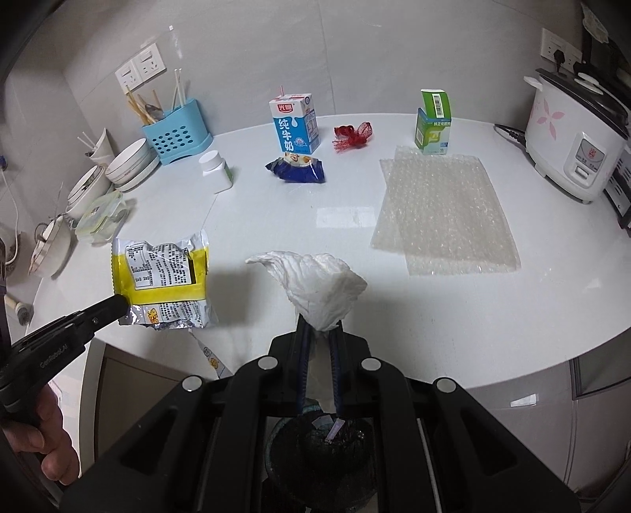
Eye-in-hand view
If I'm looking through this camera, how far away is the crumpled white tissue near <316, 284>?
approximately 12.2 centimetres
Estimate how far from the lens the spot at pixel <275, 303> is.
approximately 26.0 centimetres
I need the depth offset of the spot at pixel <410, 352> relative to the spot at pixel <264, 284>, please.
approximately -6.6 centimetres
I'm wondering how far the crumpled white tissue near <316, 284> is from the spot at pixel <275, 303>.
approximately 15.0 centimetres
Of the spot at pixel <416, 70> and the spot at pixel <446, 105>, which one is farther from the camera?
the spot at pixel <416, 70>
